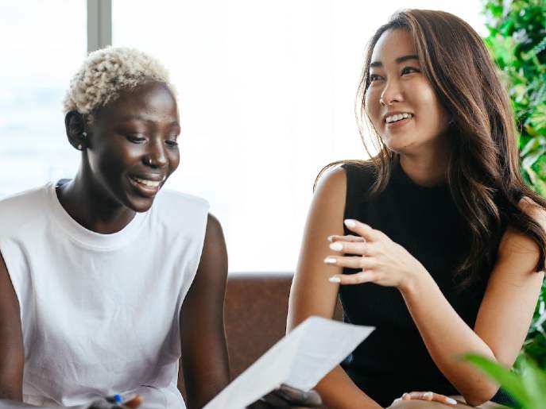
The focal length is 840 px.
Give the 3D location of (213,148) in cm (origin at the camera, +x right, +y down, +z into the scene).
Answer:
(-24, -22, 336)

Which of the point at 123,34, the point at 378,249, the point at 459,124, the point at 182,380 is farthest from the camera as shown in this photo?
the point at 123,34

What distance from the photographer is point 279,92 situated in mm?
3405

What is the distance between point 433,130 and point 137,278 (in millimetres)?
685

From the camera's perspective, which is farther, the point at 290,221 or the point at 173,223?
the point at 290,221

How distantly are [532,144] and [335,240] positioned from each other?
1.66m

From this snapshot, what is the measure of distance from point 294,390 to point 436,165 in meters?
0.86

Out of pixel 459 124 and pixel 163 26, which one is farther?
pixel 163 26

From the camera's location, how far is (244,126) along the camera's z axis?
3.38 m

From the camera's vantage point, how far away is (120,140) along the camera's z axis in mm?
1489

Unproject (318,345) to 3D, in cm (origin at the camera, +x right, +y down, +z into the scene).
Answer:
(6, 18, 105)

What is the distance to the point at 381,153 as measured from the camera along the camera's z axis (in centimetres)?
191

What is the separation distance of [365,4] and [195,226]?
204cm

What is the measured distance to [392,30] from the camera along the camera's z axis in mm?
1790

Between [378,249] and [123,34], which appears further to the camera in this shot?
[123,34]

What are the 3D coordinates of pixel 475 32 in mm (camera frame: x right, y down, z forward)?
(444, -378, 1822)

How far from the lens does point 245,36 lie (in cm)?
339

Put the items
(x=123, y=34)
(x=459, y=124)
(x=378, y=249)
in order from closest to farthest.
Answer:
1. (x=378, y=249)
2. (x=459, y=124)
3. (x=123, y=34)

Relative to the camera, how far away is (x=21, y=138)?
3.27 meters

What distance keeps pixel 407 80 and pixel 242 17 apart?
1772 mm

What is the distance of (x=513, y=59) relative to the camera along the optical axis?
9.53 feet

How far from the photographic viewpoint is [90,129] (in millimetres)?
1530

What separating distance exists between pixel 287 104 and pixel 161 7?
629 mm
